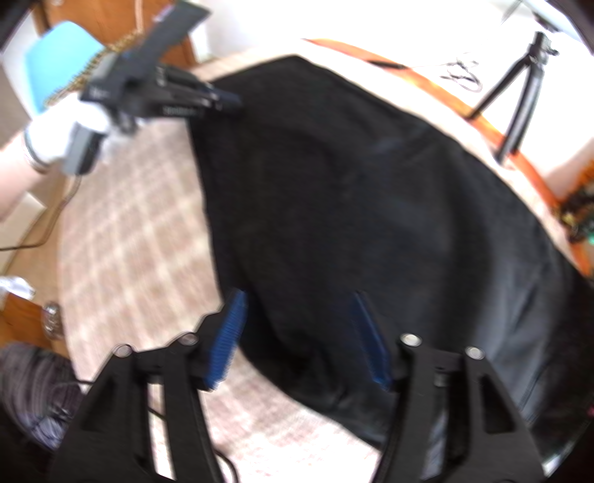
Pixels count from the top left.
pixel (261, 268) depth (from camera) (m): 0.144
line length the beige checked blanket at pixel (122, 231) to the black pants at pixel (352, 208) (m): 0.199
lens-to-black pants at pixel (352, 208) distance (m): 0.160
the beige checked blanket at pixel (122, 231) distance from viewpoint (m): 0.169
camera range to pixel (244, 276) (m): 0.141
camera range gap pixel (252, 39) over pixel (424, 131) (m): 0.457
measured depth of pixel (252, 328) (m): 0.129
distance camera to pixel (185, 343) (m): 0.068
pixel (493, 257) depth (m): 0.135
